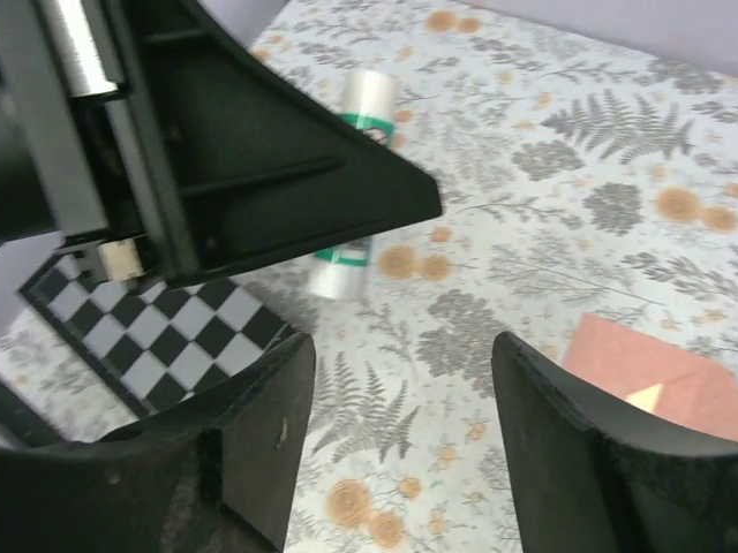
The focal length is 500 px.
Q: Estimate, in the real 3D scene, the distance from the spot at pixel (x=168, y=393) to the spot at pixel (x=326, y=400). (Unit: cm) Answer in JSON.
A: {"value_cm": 15.1}
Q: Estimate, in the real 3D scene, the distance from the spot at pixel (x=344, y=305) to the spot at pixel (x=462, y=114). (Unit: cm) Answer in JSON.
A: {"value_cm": 26.9}
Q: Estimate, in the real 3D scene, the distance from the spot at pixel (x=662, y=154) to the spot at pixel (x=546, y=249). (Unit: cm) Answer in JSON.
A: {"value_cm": 16.5}
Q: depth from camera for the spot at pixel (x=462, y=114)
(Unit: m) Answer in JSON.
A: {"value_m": 0.587}
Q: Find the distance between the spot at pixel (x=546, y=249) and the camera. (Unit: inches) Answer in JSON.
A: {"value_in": 19.4}
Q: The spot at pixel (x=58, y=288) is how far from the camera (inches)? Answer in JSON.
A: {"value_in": 22.8}
